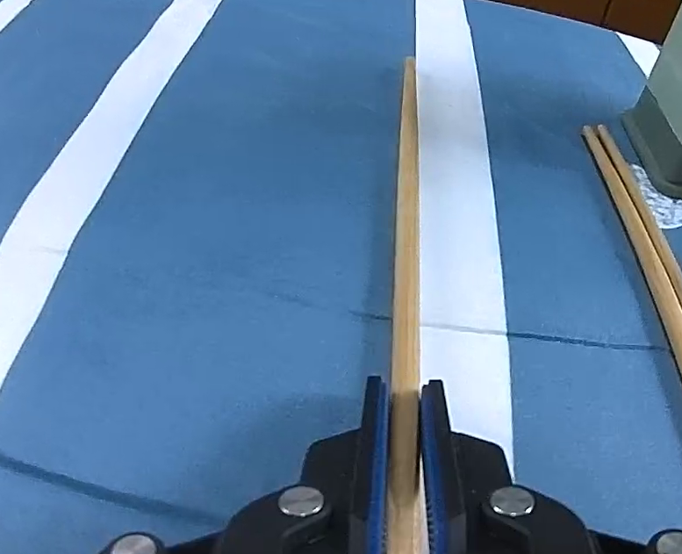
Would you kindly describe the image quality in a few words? Slightly soft, but clear enough
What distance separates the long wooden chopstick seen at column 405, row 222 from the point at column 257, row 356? Around 60mm, point to point.
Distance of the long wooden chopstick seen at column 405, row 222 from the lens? I'd estimate 160mm.
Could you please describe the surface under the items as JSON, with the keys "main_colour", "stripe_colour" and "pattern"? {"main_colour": "blue", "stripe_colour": "white", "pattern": "striped"}
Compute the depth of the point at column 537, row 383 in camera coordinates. 135mm from the camera.
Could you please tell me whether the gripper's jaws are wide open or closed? Nearly closed
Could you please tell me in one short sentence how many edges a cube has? A cube has twelve edges.
